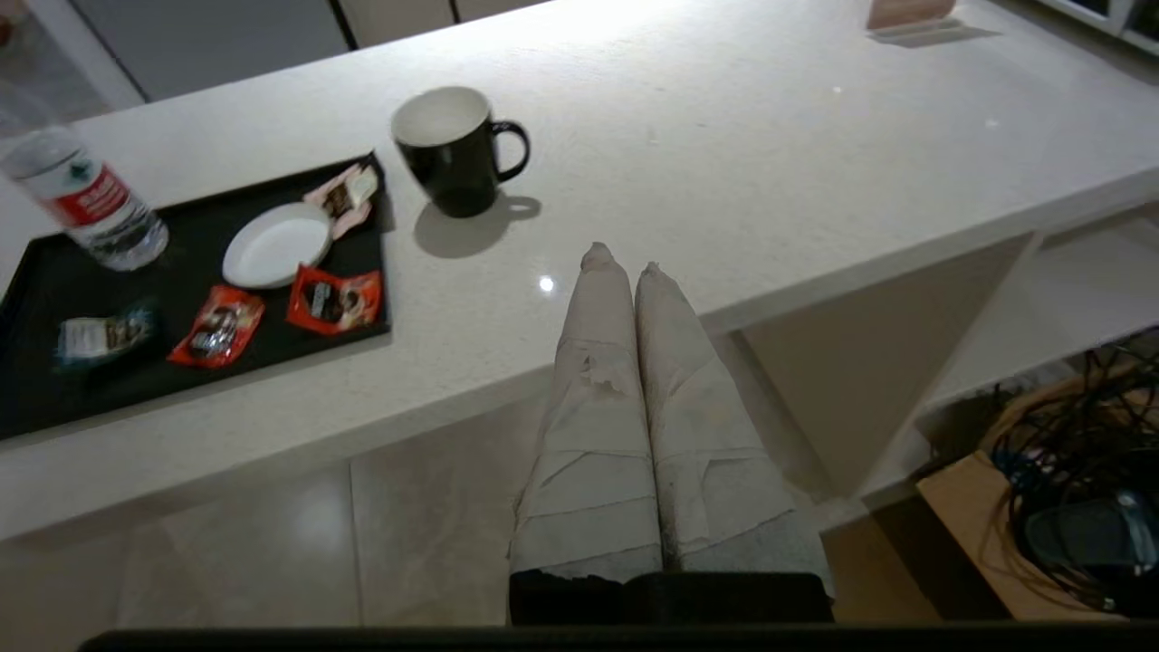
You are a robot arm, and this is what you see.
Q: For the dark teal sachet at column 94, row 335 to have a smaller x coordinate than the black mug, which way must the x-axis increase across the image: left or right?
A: right
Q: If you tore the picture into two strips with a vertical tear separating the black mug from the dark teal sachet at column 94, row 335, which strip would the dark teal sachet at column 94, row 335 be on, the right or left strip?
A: left
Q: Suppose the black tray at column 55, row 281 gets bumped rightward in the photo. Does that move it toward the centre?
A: yes
